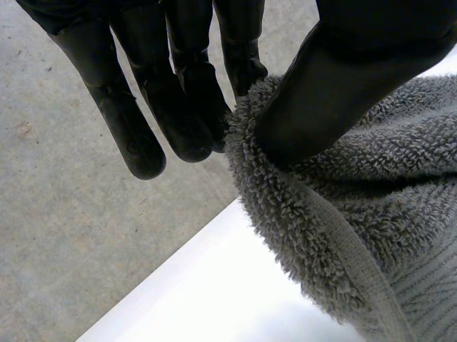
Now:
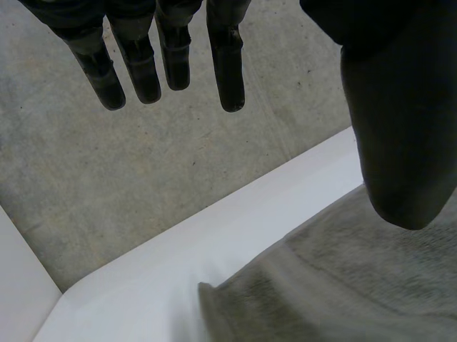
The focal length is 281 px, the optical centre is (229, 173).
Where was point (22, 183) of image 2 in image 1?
out of view
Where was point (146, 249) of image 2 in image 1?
[101, 327]
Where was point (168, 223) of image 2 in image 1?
[121, 293]
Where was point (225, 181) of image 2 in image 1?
[170, 239]
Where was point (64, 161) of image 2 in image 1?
[1, 259]
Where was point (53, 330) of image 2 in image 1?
out of view
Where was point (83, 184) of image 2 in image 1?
[26, 277]
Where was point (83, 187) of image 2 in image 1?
[26, 280]
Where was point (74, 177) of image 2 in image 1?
[14, 272]
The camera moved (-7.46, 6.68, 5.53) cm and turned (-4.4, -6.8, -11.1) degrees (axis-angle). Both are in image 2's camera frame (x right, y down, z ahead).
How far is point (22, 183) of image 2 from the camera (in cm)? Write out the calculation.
Same point in image 1: out of view, so can't triangulate
Depth by eye: about 53.2 cm
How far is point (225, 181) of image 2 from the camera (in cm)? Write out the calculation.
Same point in image 1: (170, 239)
Lens distortion: small
Corrected for the turn = (170, 239) rotated by (4.4, 6.8, 11.1) degrees = (195, 207)
Parallax in x = 195 - 225 = -30 px
Pixels from centre = 195 - 229 = -34 px
Depth = (focal length * move right - pixels from centre * move ahead) / parallax = (281 * (-7.46) - (-34) * 5.53) / (-30) = (-2096.26 - (-188.02)) / (-30) = -1908.24 / (-30) = 63.6 cm
